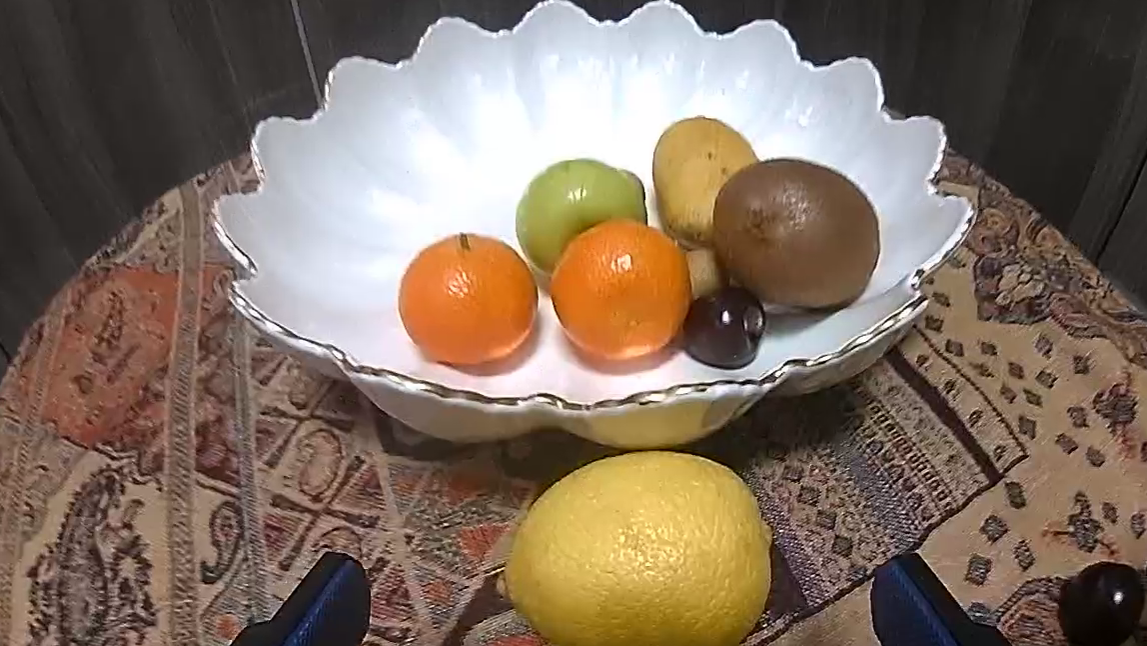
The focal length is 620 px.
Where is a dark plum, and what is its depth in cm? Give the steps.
Location: (725, 327)
Edge pixels: (715, 367), (734, 288)
Size in the image = √((734 − 715)² + (367 − 288)²) = 81 px
Real size ≈ 2.7 cm
Distance from the camera = focal length × real size / size in the image = 620 × 2.7 / 81 = 20.7 cm
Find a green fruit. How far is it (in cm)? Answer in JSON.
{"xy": [578, 200], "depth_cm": 20.7}
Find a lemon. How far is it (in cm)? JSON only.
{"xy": [640, 562], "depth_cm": 12.1}
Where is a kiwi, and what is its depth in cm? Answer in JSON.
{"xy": [795, 232], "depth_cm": 18.1}
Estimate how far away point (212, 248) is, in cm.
27.6
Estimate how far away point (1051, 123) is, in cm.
31.9
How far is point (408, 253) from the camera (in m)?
0.25
